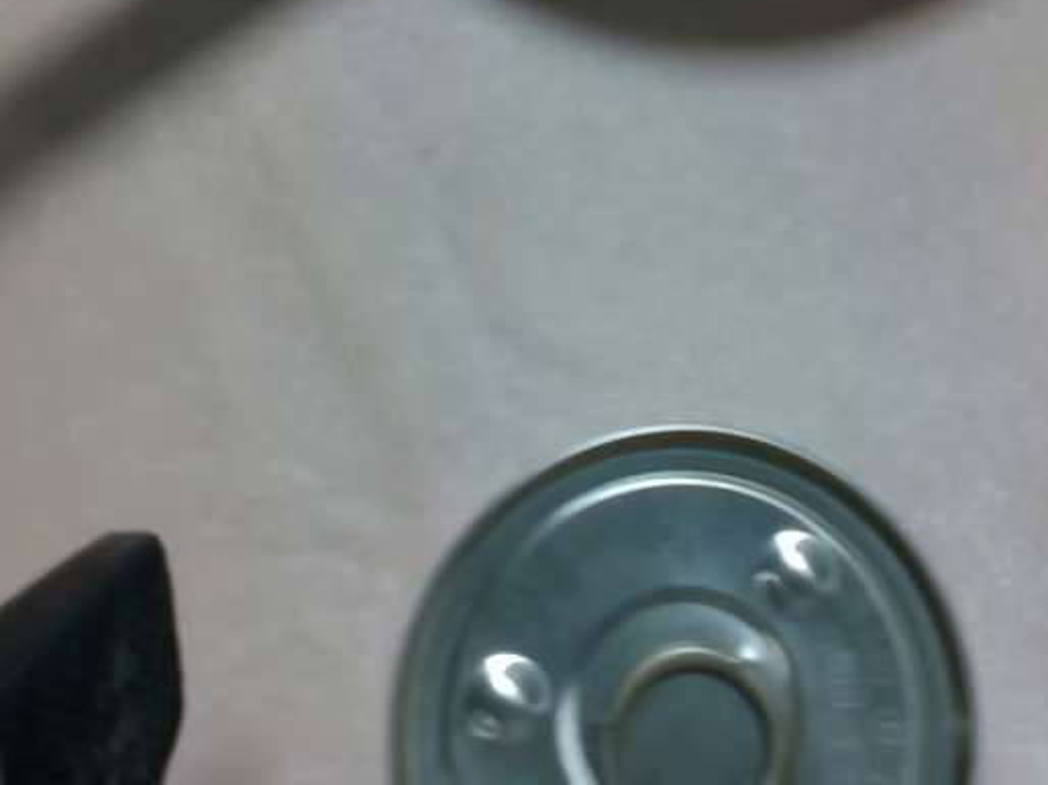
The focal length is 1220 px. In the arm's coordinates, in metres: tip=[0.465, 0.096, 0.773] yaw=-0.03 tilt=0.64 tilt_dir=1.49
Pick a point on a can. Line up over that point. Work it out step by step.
Can: at (684, 612)
Going straight down, the gripper lands at: (633, 618)
Gap right in the image ~ 0.006 m
Gap up in the image ~ 0.000 m
Image right, in the arm's axes = (cos(yaw), sin(yaw)) = (cos(-0.03), sin(-0.03)) = (1.000, -0.030)
Image up, in the arm's axes = (-sin(yaw), cos(yaw)) = (0.030, 1.000)
Move = gap right * image right + gap up * image up = 0.006 * (1.000, -0.030) + 0.000 * (0.030, 1.000) = (0.006, 0.000) m
Goal = tip + move = (0.465, 0.096) + (0.006, 0.000) = (0.471, 0.096) m
Length of the move = sqrt(0.006**2 + 0.000**2) = 0.006 m
Lined up already (within 0.02 m)? 0.006 < 0.02, so yes
